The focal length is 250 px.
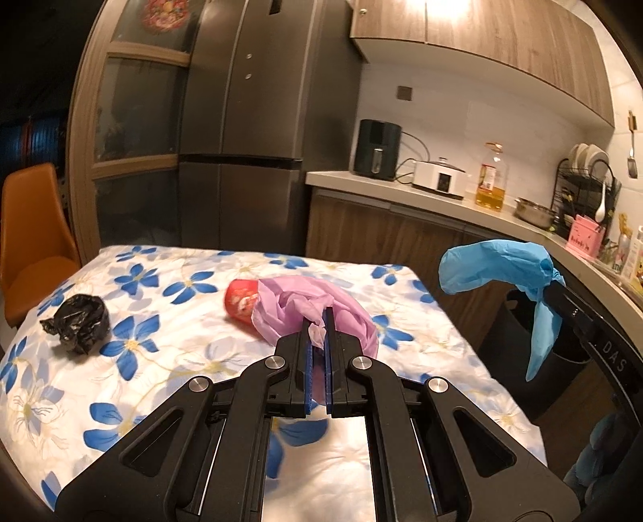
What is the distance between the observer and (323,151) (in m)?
1.012

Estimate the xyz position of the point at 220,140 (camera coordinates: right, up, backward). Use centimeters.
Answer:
(-42.0, 49.2, -90.3)

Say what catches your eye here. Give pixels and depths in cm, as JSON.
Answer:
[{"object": "pink glove", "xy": [318, 309], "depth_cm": 11.4}, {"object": "flowered desk", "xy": [169, 361], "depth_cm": 22.2}]

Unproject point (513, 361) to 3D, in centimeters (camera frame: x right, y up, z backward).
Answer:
(28.3, -15.5, -24.5)

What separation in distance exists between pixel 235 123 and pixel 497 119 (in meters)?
1.376

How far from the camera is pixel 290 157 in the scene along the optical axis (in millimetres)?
816

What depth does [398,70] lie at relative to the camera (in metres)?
1.079

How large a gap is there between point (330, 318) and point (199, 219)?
46.01 inches

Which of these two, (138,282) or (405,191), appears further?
(405,191)

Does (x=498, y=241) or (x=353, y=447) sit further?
(x=353, y=447)

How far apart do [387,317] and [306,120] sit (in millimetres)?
752

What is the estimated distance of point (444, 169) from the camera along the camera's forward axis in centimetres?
92.7

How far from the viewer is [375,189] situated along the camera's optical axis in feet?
2.788

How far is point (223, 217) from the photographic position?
3.359ft

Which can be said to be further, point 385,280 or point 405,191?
point 405,191

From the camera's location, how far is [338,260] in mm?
1019

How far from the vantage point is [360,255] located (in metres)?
0.971

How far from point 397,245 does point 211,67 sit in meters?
1.151
